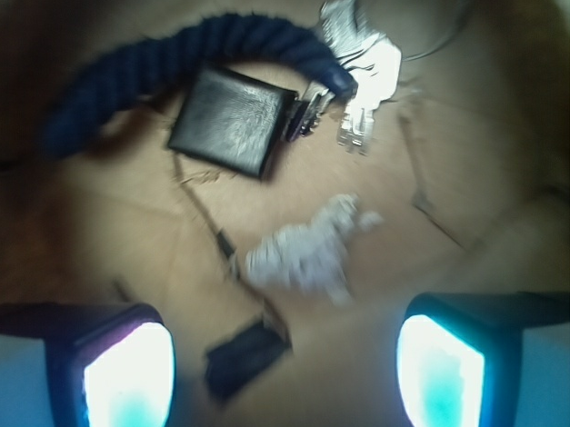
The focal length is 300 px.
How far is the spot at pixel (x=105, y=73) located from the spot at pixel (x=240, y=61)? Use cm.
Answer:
around 5.8 cm
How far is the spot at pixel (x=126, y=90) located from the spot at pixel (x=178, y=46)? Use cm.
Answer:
around 2.9 cm
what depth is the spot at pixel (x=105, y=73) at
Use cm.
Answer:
around 12.2 cm
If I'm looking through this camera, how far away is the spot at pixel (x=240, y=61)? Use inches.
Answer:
around 5.0 in
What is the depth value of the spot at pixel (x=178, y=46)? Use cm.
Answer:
around 12.3 cm
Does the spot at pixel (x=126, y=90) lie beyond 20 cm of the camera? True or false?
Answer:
false
